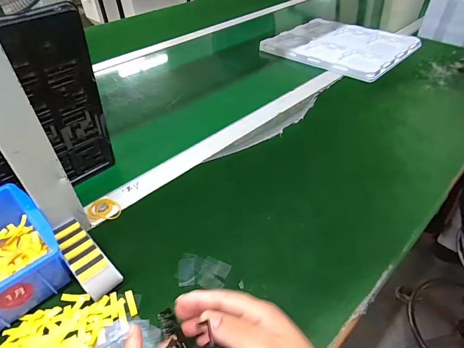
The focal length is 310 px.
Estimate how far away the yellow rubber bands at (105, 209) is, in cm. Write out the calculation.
Edge pixels: (86, 210), (122, 209)
Actual size ≈ 4.7 cm
Size in the image = √((122 - 86)² + (210 - 209)²) = 36 px
Depth = focal length × actual size / size in the image = 310 × 4.7 / 36 = 40.5 cm
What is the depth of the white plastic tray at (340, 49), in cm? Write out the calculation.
Edge pixels: (259, 49), (421, 42)
Actual size ≈ 41.1 cm
Size in the image = √((421 - 259)² + (49 - 42)²) = 162 px
Depth = focal length × actual size / size in the image = 310 × 41.1 / 162 = 78.6 cm
